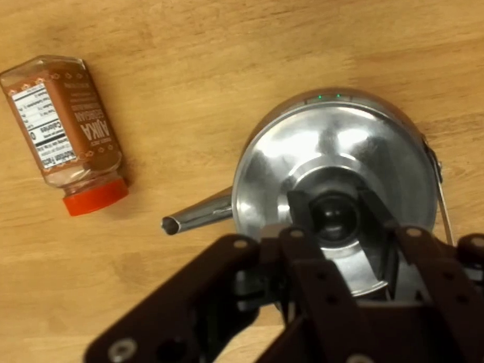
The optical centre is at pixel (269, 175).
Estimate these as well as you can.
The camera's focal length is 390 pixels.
Please provide the camera-relative position of the spice jar as an (x, y, z) triple in cm, using the convention x right, y down, z forward.
Answer: (-14.3, -5.9, 24.9)
Provide the 3D position vector of the lid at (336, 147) in the camera's frame, axes x right, y down, z forward, in cm.
Answer: (3.1, -1.3, 17.5)
From the gripper camera's point of view, where exactly is the spout? Please answer with x, y, z in cm using the axes x right, y down, z forward.
Answer: (-3.4, 2.1, 23.5)
